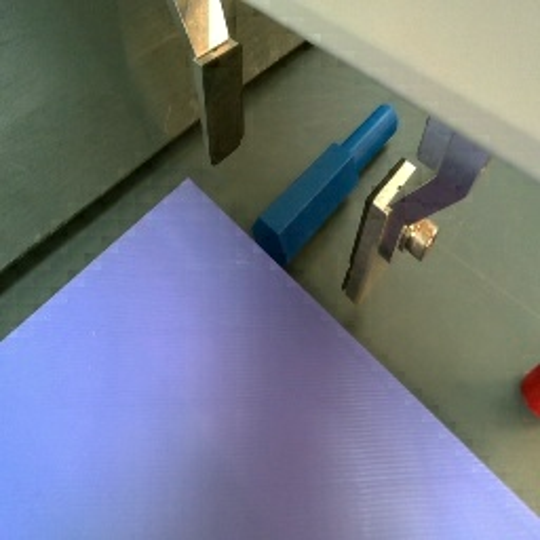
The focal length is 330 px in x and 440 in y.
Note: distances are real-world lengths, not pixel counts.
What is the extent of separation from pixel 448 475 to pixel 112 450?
0.069 meters

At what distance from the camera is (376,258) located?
4.67 inches

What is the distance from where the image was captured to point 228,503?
0.064 m

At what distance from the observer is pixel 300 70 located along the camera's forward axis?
23.6 cm

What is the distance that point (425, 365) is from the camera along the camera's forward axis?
0.439 ft

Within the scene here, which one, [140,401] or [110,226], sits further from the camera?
[110,226]

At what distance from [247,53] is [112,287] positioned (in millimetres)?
170

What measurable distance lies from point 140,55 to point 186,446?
167 mm

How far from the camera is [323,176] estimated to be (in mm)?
156

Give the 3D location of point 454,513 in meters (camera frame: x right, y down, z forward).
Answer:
(0.037, 0.035, 0.063)

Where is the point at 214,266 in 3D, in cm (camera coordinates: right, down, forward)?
(-1.3, -0.1, 8.9)

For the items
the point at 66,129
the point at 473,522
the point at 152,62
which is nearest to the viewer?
the point at 473,522

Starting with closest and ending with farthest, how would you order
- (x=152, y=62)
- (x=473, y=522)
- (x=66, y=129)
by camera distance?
(x=473, y=522), (x=66, y=129), (x=152, y=62)

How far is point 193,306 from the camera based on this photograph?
8.4 cm

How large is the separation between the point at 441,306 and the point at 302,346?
0.098 meters

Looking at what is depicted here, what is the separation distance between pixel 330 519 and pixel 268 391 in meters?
0.022

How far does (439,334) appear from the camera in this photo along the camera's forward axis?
140 millimetres

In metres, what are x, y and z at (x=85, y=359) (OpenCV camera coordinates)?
(-0.042, 0.016, 0.078)

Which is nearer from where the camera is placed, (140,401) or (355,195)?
(140,401)

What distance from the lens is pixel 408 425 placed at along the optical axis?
2.76 inches

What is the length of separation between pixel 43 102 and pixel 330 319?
15.7 centimetres

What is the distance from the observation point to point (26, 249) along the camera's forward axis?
0.152 metres

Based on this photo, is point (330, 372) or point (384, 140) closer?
point (330, 372)
